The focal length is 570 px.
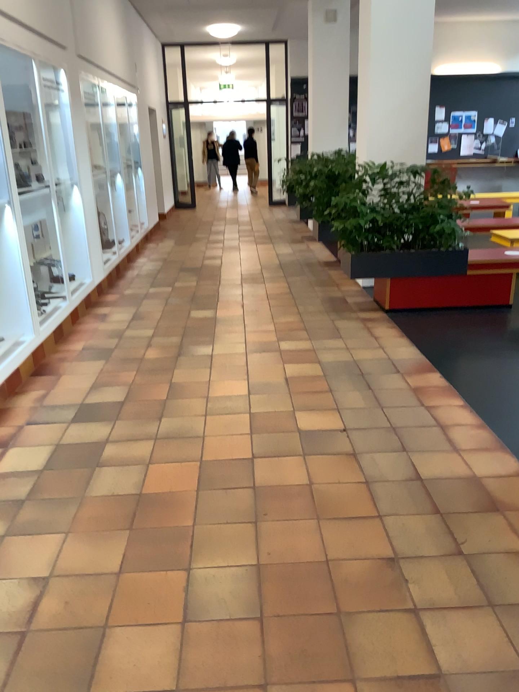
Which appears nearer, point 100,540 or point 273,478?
point 100,540

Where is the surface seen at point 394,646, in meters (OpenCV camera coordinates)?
(0.42, 0.94, 1.74)

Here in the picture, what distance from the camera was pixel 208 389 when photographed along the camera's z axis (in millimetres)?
3607

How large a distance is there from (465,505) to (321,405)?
1.11 meters

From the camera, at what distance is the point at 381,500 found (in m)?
2.45

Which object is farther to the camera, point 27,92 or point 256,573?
point 27,92

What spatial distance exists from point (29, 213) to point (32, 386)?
1.30 metres

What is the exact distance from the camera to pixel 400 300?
4945 millimetres

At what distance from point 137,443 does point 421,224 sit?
10.2ft

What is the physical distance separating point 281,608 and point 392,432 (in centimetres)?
134

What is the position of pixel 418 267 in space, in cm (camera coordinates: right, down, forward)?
(137, -60, 488)

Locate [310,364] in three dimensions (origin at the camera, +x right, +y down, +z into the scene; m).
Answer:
(0.36, 0.18, 3.95)

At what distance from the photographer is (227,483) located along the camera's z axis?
261 centimetres

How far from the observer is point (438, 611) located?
187 cm

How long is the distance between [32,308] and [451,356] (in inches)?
120

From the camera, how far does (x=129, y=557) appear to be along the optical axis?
2.16 m

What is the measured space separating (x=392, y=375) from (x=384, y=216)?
1800 mm

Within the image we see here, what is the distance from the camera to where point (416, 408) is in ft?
10.8

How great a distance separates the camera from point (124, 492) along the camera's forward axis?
2566 millimetres

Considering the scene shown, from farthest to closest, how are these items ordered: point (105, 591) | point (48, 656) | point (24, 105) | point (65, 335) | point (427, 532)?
point (65, 335) > point (24, 105) > point (427, 532) > point (105, 591) > point (48, 656)

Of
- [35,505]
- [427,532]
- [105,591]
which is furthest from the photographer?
[35,505]

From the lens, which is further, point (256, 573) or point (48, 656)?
point (256, 573)

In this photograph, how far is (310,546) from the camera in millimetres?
2184
